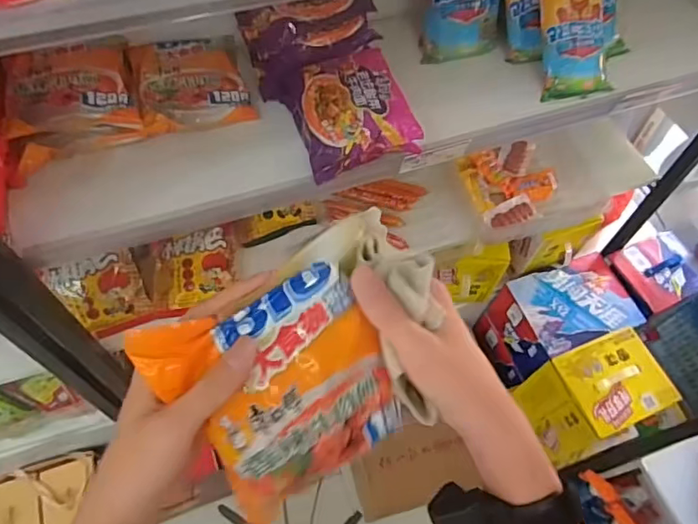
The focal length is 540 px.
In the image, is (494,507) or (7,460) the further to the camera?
(7,460)

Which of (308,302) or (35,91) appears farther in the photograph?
(35,91)

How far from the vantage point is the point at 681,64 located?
1072 mm

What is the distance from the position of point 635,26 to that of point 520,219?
0.504 metres

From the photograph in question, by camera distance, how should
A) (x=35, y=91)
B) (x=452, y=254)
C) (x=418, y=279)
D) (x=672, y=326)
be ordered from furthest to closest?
(x=672, y=326) → (x=452, y=254) → (x=35, y=91) → (x=418, y=279)

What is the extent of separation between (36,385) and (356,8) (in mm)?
891

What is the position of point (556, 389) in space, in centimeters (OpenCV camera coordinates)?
(44.1, 27.2, 114.5)

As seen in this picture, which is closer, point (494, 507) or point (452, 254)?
point (494, 507)

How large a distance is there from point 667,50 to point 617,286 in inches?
20.60

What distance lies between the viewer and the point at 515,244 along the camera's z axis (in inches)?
51.17

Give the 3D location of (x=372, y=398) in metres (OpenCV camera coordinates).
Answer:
(0.016, 0.094, 0.373)

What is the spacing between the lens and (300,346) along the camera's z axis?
34.0cm

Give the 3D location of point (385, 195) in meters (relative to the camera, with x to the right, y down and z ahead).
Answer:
(0.073, -0.133, 1.073)

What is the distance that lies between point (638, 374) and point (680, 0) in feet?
2.421

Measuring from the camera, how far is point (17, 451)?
1.145 m

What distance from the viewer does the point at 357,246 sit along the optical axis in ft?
1.144

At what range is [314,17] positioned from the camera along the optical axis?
0.714 m

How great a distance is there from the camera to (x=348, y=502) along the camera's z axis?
1.522m

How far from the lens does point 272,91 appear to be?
772 mm

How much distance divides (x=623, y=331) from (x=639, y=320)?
0.466 ft

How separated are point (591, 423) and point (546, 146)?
561 millimetres

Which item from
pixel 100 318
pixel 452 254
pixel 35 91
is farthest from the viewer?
pixel 452 254

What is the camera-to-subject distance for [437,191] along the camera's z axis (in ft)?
3.469
